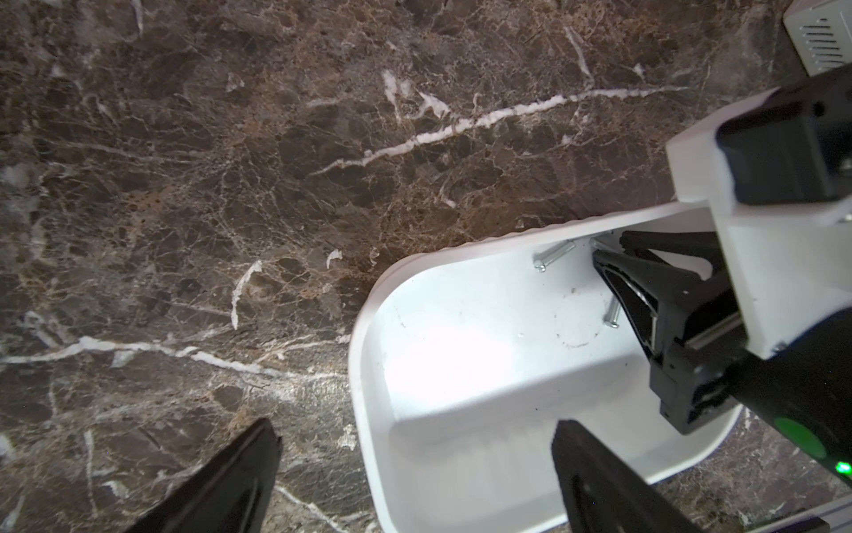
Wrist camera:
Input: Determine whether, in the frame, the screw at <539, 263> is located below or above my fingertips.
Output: above
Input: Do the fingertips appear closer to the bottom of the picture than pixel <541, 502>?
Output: no
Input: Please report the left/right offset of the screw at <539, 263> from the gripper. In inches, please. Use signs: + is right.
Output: +3.5
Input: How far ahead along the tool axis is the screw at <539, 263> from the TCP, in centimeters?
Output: 13.1
